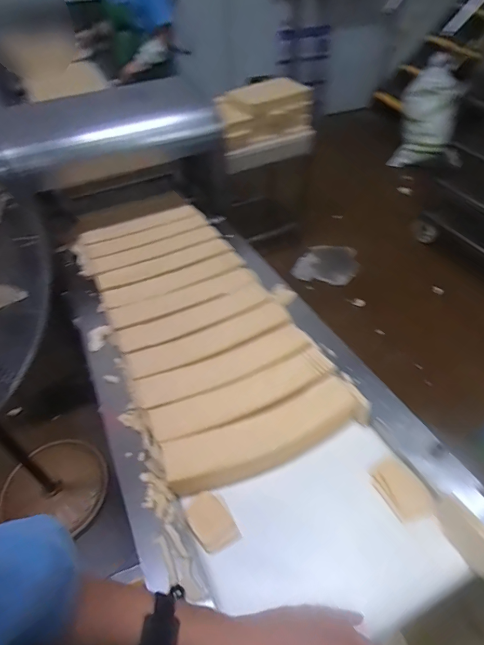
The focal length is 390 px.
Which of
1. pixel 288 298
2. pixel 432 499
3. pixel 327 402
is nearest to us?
pixel 432 499

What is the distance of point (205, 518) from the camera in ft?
2.080

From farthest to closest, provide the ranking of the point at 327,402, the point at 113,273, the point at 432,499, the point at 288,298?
the point at 113,273 → the point at 288,298 → the point at 327,402 → the point at 432,499

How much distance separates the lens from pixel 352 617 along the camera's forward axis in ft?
1.544

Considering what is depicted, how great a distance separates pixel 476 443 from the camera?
1.018 meters

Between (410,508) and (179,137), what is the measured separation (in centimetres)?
120.0

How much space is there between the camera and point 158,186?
1.439 metres

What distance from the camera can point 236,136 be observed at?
1841 mm

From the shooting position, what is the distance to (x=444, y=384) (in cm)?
212.3

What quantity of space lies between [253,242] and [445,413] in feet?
4.646

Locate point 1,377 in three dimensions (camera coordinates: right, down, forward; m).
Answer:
(-0.759, 0.173, 1.239)

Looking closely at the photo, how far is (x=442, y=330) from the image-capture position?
228.7 centimetres

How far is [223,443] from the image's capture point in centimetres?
67.5

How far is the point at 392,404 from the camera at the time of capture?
77.2 cm

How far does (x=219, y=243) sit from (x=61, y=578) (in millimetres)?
930

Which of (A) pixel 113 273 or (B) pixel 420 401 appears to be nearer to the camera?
(A) pixel 113 273

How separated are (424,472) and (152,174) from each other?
122.5cm

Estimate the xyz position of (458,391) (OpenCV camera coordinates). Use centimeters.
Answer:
(113.8, 36.2, 206.6)

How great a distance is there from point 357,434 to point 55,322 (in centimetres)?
131.0

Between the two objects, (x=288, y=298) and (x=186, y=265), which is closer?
(x=288, y=298)

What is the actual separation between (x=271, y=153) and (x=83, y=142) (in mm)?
1195

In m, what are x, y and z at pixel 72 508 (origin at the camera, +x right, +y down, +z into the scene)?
(-0.720, 0.791, 1.673)

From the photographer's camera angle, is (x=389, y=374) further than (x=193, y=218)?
Yes
